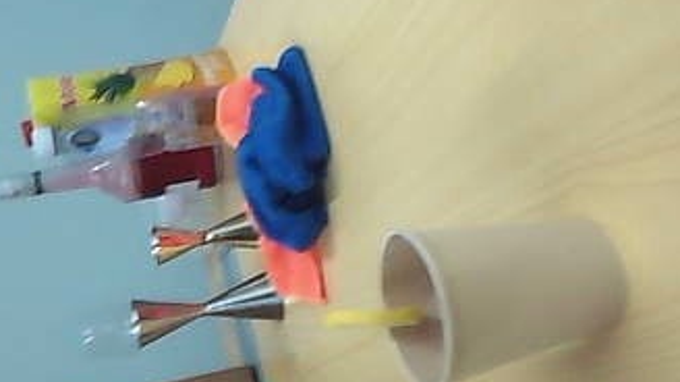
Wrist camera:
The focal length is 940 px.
Q1. Range to the blue cloth at (285, 144)?
A) 14.8 inches
B) 31.0 inches
C) 64.8 inches
A1. B

Q2. The blue cloth at (285, 144): how long?
A) 3.4 inches
B) 1.8 inches
C) 12.6 inches
D) 6.6 inches
A2. D

